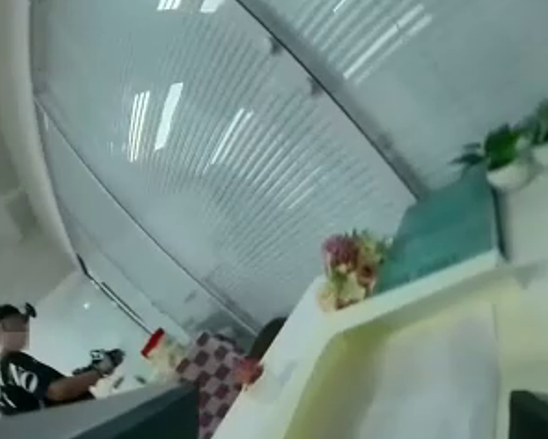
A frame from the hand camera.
Q: The flat teal book at <447, 233> to the small green plant at <510, 144>, how far?
A: Measured point to point, the flat teal book at <447, 233> and the small green plant at <510, 144> are 14cm apart.
Q: Tell me the distance from the viewpoint to the flat teal book at <447, 233>.
A: The camera is separated from the flat teal book at <447, 233> by 30cm.
Q: For this image, determine the depth of the small green plant at <510, 144>.
A: The distance from the camera to the small green plant at <510, 144> comes out to 26cm.
